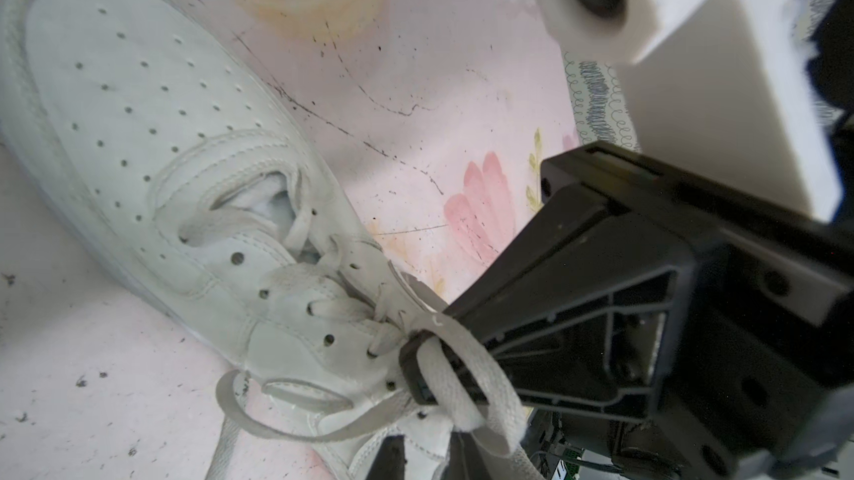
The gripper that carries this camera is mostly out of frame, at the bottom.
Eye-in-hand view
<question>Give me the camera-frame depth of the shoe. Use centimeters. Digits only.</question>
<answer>10.2</answer>
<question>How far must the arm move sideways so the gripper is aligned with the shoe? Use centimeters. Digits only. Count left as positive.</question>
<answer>8.1</answer>
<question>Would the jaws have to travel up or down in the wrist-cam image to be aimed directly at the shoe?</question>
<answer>up</answer>
